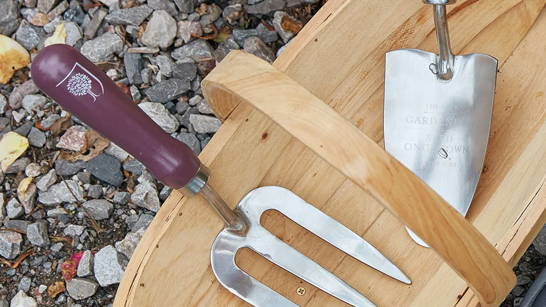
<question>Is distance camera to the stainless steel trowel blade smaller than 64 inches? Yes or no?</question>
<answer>yes</answer>
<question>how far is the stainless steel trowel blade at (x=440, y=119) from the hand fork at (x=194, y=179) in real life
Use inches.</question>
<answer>7.2 inches</answer>
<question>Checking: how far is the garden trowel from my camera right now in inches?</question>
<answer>29.3 inches</answer>
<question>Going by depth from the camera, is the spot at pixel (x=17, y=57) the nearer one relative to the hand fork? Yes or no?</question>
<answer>no</answer>
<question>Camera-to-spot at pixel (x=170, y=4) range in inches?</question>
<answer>33.1 inches</answer>
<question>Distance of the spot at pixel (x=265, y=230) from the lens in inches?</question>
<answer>28.3 inches</answer>
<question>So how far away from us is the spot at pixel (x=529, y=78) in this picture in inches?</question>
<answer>29.4 inches</answer>
